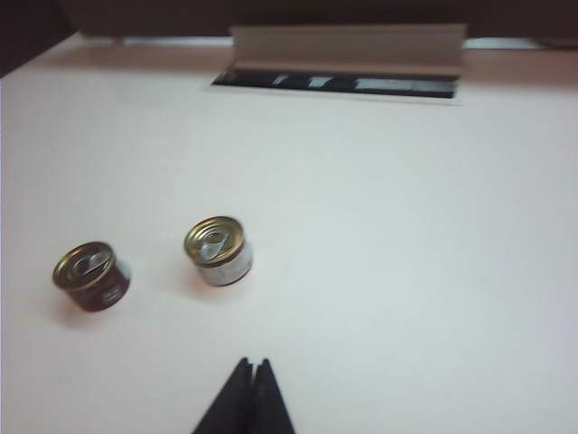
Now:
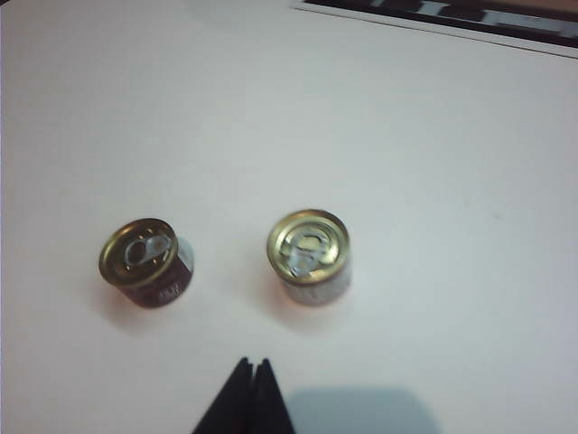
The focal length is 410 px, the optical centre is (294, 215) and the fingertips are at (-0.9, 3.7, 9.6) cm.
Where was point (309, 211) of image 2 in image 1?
[215, 218]
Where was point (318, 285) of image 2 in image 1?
[223, 263]
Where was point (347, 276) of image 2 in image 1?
[248, 259]
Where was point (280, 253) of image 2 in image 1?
[194, 249]
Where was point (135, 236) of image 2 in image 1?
[82, 255]
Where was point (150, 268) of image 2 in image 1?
[93, 275]
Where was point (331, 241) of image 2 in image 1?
[232, 234]
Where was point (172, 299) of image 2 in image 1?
[115, 302]
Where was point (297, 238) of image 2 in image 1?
[207, 236]
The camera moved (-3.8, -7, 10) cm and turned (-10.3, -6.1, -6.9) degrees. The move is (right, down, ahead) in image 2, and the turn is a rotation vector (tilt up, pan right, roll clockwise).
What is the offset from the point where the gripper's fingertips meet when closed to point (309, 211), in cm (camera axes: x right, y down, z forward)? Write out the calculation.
In image 1: (215, 218)
Lens distortion: small
Corrected for the turn = (215, 218) rotated by (10.3, 6.1, 6.9) degrees = (263, 137)
Parallax in y = 137 - 211 = -74 px
Pixels from centre = 137 - 215 = -78 px
Depth = (focal length * move down - pixels from centre * move ahead) / parallax = (410 * (-7) - (-78) * 10) / (-74) = (-2870 - (-780)) / (-74) = -2090 / (-74) = 28.2 cm
Right of the camera = (x - centre x) * depth / focal length = (309 - 294) * 28.2 / 410 = 1.0 cm
Down from the camera = (y - centre y) * depth / focal length = (211 - 215) * 28.2 / 410 = -0.3 cm
From the fingertips = (right, down, depth) - fingertips = (1.0, -0.3, 28.2) - (-0.9, 3.7, 9.6) = (1.9, -4.0, 18.6) cm
Between the fingers? no
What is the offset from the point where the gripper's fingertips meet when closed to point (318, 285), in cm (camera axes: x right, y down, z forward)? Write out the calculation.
In image 1: (223, 263)
Lens distortion: small
Corrected for the turn = (223, 263) rotated by (10.3, 6.1, 6.9) degrees = (267, 183)
Parallax in y = 183 - 285 = -102 px
Pixels from centre = 183 - 215 = -32 px
Depth = (focal length * move down - pixels from centre * move ahead) / parallax = (410 * (-7) - (-32) * 10) / (-102) = (-2870 - (-320)) / (-102) = -2550 / (-102) = 25.0 cm
Right of the camera = (x - centre x) * depth / focal length = (318 - 294) * 25.0 / 410 = 1.5 cm
Down from the camera = (y - centre y) * depth / focal length = (285 - 215) * 25.0 / 410 = 4.3 cm
From the fingertips = (right, down, depth) - fingertips = (1.5, 4.3, 25.0) - (-0.9, 3.7, 9.6) = (2.4, 0.6, 15.4) cm
Between the fingers? no
